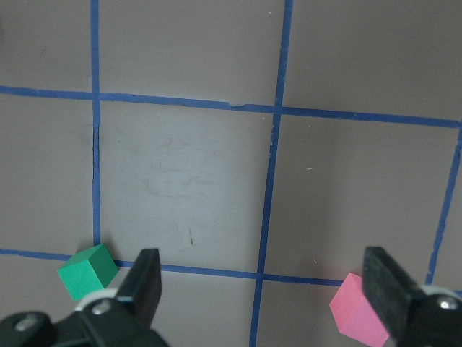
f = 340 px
### Of the pink cube at [358, 322] and the green cube at [90, 270], how many sit further right in the photo than the green cube at [90, 270]: one or none?
one

### If I push the pink cube at [358, 322] from its right side, will it move toward the centre or away from the centre of the photo?
toward the centre

